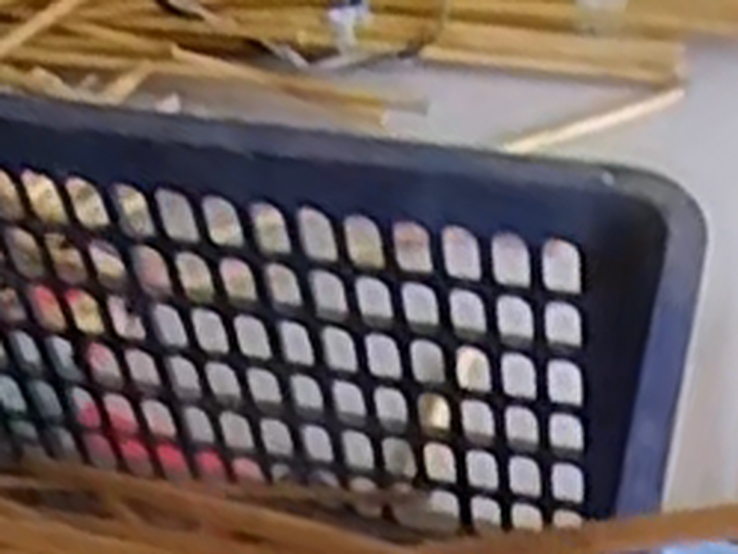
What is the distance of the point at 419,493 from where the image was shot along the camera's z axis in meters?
0.825

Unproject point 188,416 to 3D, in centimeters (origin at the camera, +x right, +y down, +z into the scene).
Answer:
(-8.8, 6.8, 83.3)

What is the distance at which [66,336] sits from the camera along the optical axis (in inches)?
31.76

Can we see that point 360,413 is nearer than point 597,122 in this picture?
Yes

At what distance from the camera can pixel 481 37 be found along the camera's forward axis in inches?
41.93

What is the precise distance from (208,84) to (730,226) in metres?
0.336

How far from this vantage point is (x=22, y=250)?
754 mm

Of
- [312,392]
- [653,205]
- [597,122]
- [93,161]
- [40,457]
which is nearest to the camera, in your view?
[653,205]

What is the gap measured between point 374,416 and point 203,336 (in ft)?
0.286

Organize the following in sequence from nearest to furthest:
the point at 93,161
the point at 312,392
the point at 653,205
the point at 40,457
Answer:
the point at 653,205, the point at 93,161, the point at 312,392, the point at 40,457

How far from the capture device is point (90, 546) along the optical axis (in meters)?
0.667

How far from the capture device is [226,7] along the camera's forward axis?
107.9 cm

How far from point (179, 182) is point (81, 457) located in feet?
0.829

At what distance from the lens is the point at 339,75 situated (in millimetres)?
1070

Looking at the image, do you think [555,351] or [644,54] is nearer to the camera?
[555,351]

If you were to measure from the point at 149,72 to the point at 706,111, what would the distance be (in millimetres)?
347

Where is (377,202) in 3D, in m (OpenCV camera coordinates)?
(0.004, -0.029, 0.674)

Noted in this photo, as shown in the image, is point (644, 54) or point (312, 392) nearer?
point (312, 392)

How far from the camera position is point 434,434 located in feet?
2.609

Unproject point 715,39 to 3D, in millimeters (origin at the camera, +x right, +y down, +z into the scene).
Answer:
(216, -148, 1055)

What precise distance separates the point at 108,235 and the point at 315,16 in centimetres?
38.2

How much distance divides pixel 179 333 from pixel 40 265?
7.0 centimetres

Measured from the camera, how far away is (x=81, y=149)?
69.0 cm
